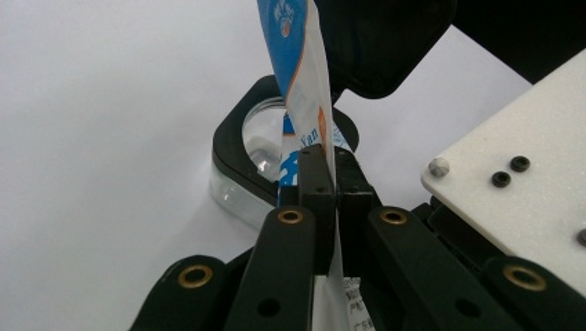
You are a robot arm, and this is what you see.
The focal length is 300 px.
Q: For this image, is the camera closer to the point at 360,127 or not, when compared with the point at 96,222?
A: No
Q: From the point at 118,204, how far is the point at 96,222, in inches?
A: About 0.7 in
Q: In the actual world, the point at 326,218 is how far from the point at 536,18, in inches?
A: About 30.1 in
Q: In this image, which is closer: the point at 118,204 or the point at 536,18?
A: The point at 118,204
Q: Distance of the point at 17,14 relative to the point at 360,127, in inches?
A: About 12.3 in
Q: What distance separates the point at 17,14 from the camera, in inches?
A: About 9.8 in
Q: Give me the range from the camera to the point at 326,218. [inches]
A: About 3.3 in
